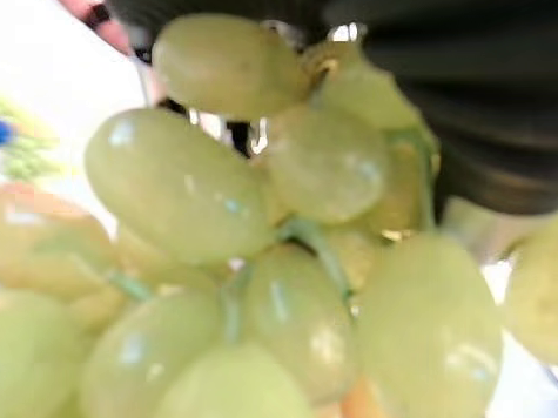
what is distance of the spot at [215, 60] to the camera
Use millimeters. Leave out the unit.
77
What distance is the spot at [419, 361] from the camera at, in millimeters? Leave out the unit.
73
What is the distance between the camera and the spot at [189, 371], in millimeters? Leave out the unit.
77
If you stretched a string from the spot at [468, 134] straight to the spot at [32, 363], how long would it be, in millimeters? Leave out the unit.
96
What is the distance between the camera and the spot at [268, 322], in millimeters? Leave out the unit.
83
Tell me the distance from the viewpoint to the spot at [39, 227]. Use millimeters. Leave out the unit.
81
